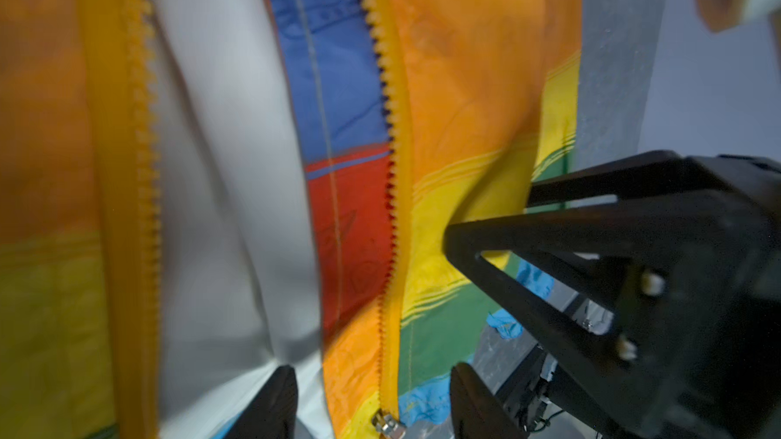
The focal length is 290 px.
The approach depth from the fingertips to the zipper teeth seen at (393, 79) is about 2.7 centimetres.
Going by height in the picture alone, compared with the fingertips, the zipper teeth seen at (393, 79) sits higher.
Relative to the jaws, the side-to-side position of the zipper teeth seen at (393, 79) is 0.9 centimetres right.
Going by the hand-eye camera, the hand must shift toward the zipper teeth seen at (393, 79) up.
